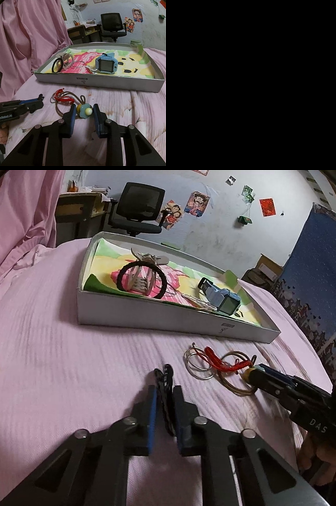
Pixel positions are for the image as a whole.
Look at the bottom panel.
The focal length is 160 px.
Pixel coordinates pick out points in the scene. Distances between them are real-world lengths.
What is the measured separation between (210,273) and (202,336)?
292mm

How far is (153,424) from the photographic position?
7.2 cm

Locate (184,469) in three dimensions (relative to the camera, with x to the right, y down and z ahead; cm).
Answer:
(1.0, 7.5, 6.8)

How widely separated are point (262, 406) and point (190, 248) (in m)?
2.268

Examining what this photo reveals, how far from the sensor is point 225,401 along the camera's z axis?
0.122 meters

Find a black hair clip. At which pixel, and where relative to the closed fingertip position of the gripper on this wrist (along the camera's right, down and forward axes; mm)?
(166, 392), offset (2, -7, -22)

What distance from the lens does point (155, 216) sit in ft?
4.501

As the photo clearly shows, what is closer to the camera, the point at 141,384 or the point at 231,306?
the point at 141,384

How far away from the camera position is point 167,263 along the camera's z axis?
184mm

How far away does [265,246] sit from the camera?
6.699 ft

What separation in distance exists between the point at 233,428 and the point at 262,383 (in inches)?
2.46

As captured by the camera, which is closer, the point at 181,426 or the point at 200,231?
the point at 181,426

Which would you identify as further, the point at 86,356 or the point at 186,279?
the point at 186,279

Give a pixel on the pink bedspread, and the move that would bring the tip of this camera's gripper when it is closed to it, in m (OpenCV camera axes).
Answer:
[37, 364], offset (-0.088, -0.028, -0.045)

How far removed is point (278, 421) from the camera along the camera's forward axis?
0.444 ft

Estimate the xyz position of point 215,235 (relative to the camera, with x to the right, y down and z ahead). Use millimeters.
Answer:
(683, -1479, 1852)

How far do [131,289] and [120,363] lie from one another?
0.110 meters

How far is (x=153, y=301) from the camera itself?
0.421 feet

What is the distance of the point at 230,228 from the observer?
5.871ft
